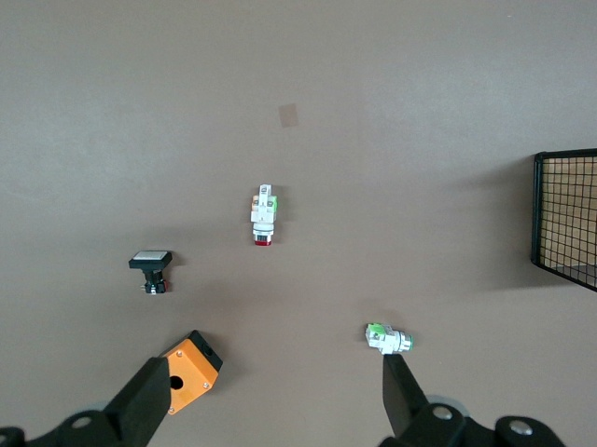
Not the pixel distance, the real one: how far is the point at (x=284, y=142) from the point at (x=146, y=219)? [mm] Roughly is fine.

228

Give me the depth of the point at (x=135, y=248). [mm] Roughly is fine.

532

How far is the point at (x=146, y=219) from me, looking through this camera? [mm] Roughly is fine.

523

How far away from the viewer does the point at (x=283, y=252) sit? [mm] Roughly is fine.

525

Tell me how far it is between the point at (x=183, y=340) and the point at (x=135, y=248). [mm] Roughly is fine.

158

